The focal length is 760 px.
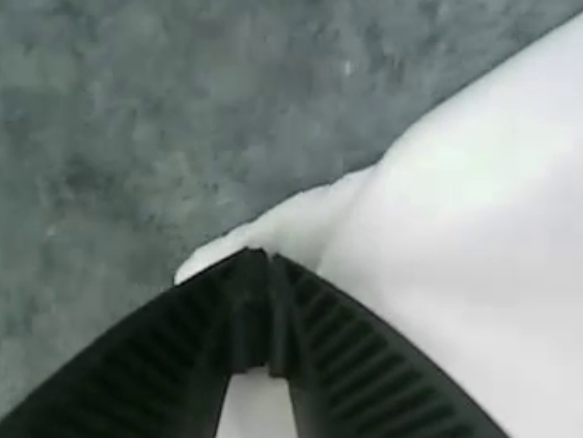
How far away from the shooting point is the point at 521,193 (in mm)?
110

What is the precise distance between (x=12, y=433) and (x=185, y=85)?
52mm

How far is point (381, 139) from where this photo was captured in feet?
0.38

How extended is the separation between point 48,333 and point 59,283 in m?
0.01

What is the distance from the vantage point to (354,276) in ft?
0.39

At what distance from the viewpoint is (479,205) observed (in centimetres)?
11.1

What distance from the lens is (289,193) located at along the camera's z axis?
0.391 feet

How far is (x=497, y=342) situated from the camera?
119 millimetres

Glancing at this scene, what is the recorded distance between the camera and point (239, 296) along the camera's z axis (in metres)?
0.12

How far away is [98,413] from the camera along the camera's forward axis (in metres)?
0.09

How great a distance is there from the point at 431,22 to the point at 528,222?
0.106ft

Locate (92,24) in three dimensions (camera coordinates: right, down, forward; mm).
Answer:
(-29, -28, 109)

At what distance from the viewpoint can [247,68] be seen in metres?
0.11

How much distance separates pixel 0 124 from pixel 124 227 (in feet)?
0.08

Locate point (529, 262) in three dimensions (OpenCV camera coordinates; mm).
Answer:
(36, 7, 113)

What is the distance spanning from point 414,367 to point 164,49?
0.06 meters

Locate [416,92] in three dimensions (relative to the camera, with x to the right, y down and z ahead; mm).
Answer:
(19, -19, 112)

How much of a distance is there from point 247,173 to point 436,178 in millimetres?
29
